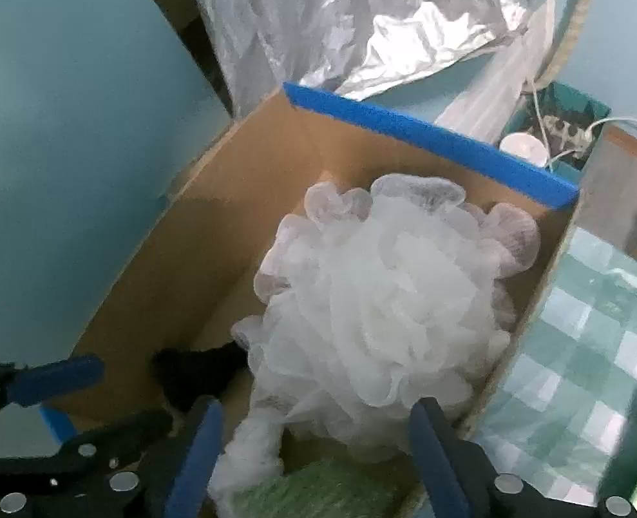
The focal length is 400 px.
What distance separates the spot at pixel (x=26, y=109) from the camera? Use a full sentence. The spot at pixel (x=26, y=109) appears at a camera distance of 9.2 in.
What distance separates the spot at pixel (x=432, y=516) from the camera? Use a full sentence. The spot at pixel (x=432, y=516) appears at a camera distance of 8.6 in.
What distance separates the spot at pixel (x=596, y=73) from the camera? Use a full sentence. The spot at pixel (x=596, y=73) appears at a camera distance of 35.3 in.
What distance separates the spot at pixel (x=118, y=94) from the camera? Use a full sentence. The spot at pixel (x=118, y=94) appears at a camera distance of 11.4 in.
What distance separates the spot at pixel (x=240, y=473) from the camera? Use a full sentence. The spot at pixel (x=240, y=473) appears at a camera distance of 8.9 in.
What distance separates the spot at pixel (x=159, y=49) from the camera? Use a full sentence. The spot at pixel (x=159, y=49) appears at a camera distance of 11.6 in.
